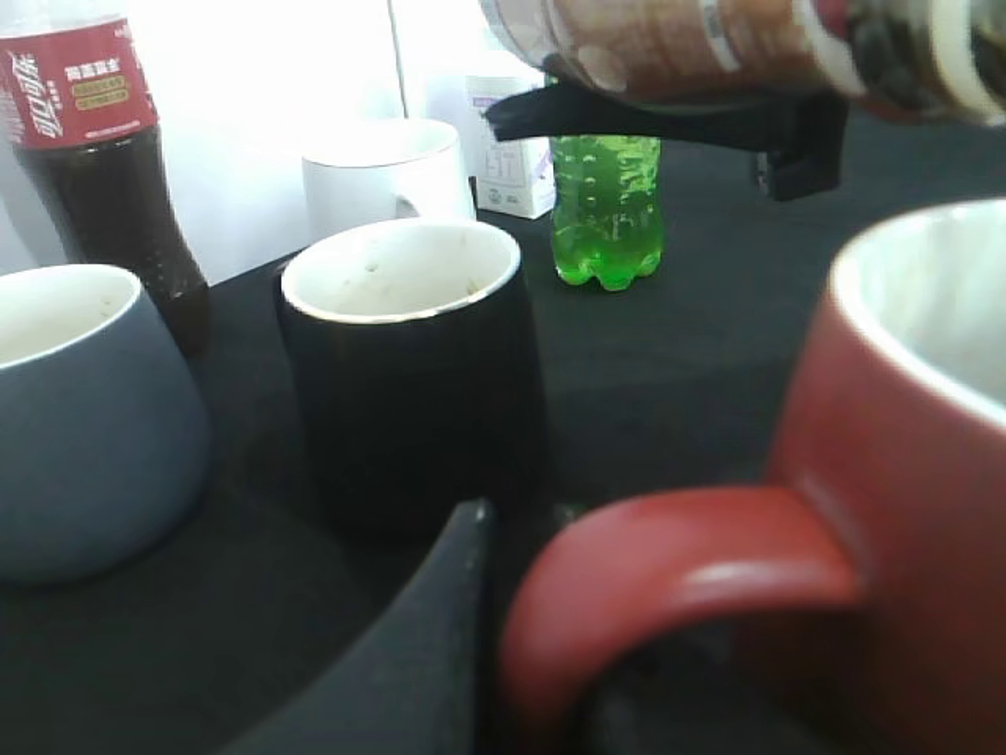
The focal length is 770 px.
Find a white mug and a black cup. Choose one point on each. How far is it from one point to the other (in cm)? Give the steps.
White mug: at (385, 165), depth ≈ 35.8 cm
Black cup: at (412, 379), depth ≈ 23.0 cm
Difference across the image ≈ 9.8 cm
Depth difference = 35.8 - 23.0 = 12.8 cm
Distance = sqrt(difference across the image^2 + depth difference^2) = sqrt(9.8^2 + 12.8^2) = 16.1 cm
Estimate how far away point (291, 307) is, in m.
0.236
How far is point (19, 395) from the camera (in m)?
0.223
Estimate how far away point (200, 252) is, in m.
0.447
